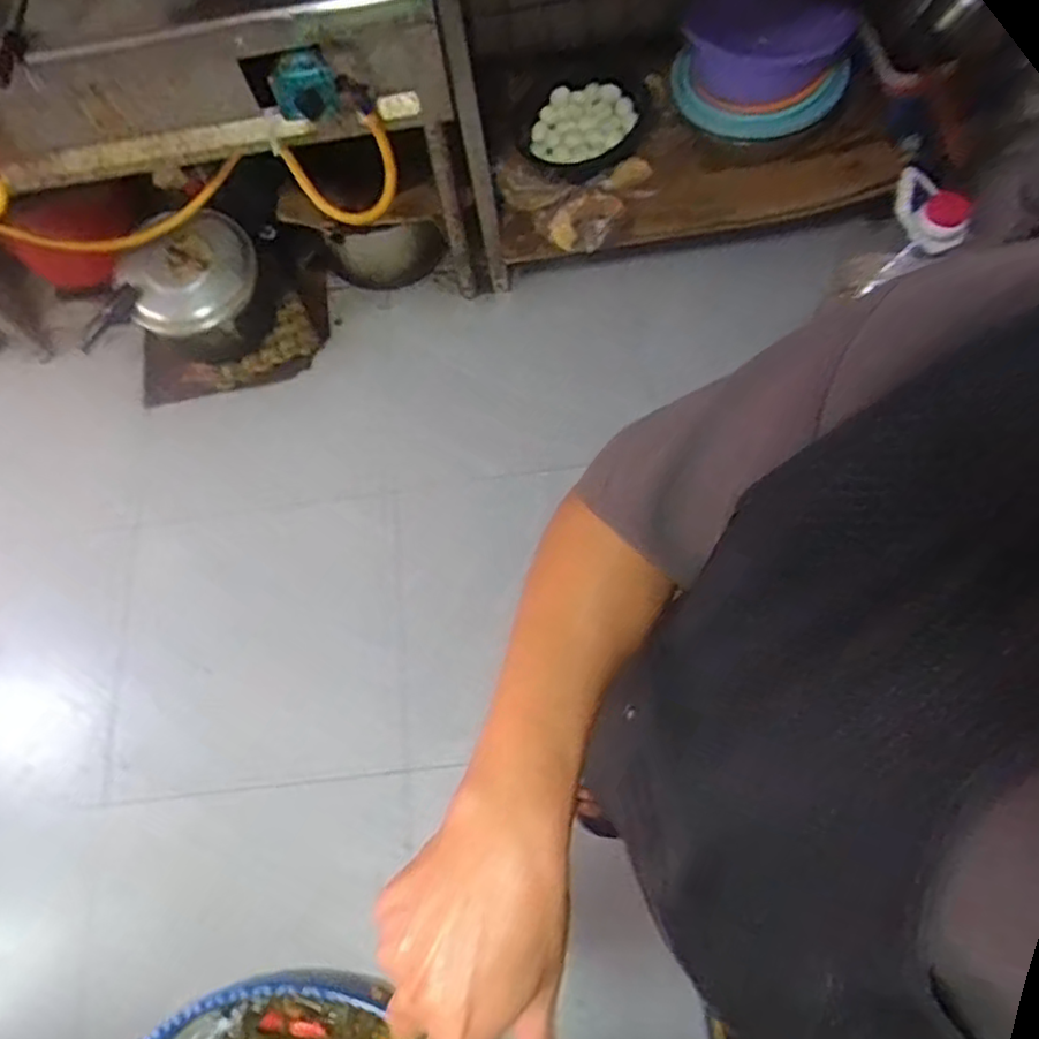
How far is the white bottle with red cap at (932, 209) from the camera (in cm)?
130.1
